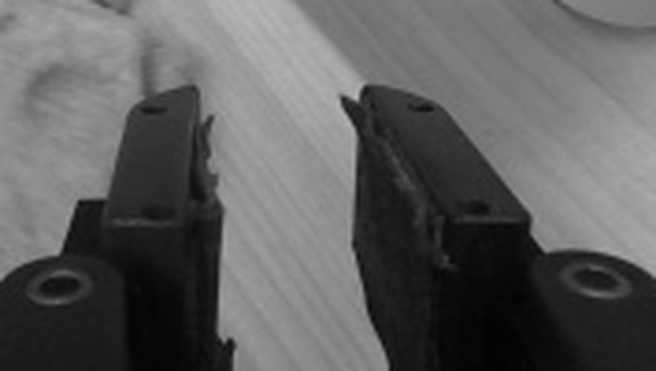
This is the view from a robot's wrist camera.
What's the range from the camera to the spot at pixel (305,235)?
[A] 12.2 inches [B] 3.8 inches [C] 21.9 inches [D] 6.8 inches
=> [D] 6.8 inches
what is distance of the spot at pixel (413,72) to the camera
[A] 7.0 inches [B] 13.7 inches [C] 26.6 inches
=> [A] 7.0 inches
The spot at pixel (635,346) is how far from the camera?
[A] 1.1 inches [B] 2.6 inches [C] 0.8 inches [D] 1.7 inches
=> [B] 2.6 inches
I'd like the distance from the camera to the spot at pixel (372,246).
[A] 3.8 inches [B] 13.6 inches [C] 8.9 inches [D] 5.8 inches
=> [A] 3.8 inches
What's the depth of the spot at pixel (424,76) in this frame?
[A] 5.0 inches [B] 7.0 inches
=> [B] 7.0 inches
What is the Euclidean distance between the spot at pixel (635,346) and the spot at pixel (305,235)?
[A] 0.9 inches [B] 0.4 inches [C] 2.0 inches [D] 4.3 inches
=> [D] 4.3 inches
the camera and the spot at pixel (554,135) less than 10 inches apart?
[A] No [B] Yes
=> [B] Yes
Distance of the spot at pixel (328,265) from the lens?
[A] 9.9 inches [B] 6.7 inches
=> [B] 6.7 inches
